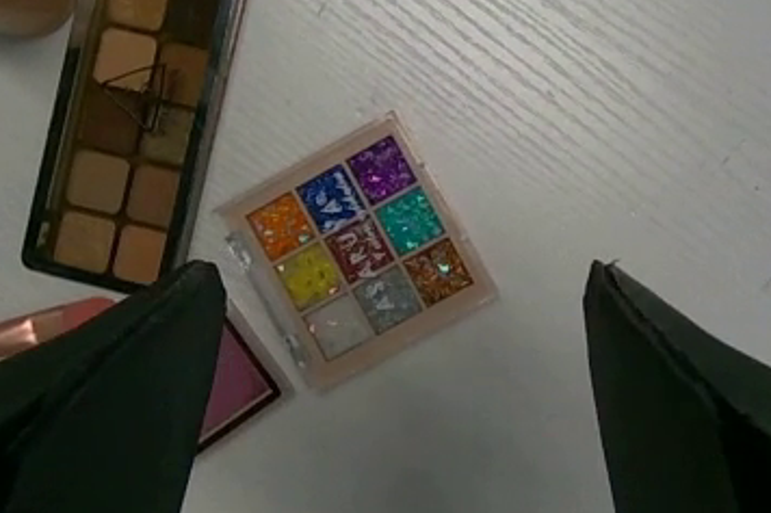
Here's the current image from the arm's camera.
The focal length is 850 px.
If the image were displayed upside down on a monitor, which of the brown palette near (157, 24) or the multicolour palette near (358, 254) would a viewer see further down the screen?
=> the brown palette
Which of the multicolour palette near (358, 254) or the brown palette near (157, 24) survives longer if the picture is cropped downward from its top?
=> the multicolour palette
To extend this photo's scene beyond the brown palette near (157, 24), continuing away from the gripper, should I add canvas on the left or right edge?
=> left
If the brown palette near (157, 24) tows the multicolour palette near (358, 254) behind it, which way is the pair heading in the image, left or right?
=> left
